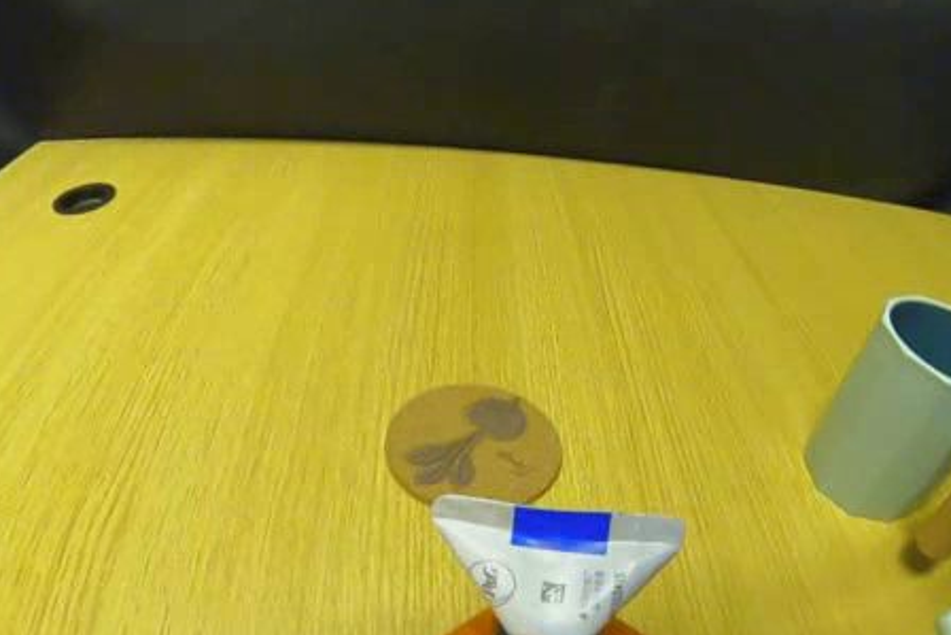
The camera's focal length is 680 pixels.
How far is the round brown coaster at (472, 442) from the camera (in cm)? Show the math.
True size ≈ 8.0 cm
Opposite edges: (387, 446), (561, 442)
Apparent size = sqrt((561 - 387)^2 + (446 - 442)^2) = 174 px
Depth = focal length * true size / apparent size = 680 * 8.0 / 174 = 31.3 cm
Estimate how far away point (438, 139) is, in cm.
57.5
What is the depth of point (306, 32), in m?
0.48
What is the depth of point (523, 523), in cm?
13.1
